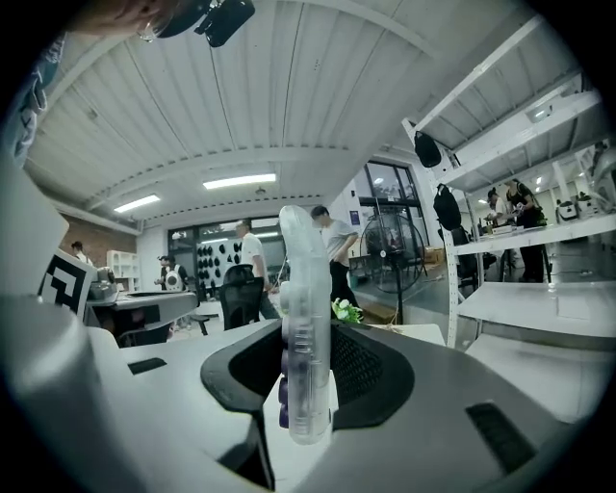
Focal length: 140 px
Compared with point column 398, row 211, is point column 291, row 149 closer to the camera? Yes.
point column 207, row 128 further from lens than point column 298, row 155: No.
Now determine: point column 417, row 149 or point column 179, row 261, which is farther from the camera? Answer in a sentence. Point column 179, row 261 sits farther back.
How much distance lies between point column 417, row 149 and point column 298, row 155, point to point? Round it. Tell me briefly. Around 6 ft, point to point.
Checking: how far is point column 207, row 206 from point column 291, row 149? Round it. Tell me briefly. Somewhere around 9 ft.
